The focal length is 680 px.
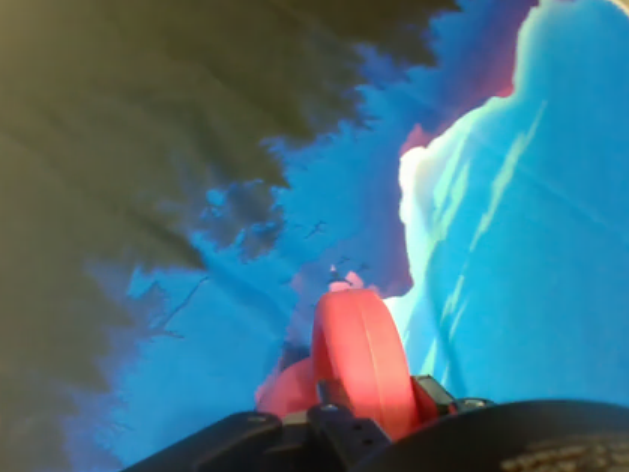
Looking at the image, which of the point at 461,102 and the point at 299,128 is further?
the point at 461,102

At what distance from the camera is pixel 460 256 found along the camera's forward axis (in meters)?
0.572

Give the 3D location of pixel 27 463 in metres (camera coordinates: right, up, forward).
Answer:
(-0.183, -0.145, 0.423)

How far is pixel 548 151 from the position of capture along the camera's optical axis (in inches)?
24.84

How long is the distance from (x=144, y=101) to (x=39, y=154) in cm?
8.9

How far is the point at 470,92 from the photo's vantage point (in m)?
0.618

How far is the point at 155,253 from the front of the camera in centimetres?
48.5

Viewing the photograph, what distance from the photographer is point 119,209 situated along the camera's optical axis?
0.484 m

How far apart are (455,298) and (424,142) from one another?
0.443ft

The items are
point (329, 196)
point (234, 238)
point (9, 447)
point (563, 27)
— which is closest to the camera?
point (9, 447)

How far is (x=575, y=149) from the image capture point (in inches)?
25.29

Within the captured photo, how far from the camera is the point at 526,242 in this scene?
0.598m

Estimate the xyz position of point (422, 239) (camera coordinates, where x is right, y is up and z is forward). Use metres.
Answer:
(0.088, -0.003, 0.563)

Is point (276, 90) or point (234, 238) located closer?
point (234, 238)

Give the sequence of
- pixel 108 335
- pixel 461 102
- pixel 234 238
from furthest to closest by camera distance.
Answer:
pixel 461 102, pixel 234 238, pixel 108 335

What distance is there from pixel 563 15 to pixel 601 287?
0.265 meters

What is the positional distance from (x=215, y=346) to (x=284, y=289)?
0.068 meters

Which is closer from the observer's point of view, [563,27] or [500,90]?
[500,90]

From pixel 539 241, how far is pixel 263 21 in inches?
11.84

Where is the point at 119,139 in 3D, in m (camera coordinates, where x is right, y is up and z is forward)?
(-0.146, 0.072, 0.498)

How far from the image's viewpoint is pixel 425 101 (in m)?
0.599

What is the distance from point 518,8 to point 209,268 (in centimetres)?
39.6

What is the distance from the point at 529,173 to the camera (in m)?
0.617
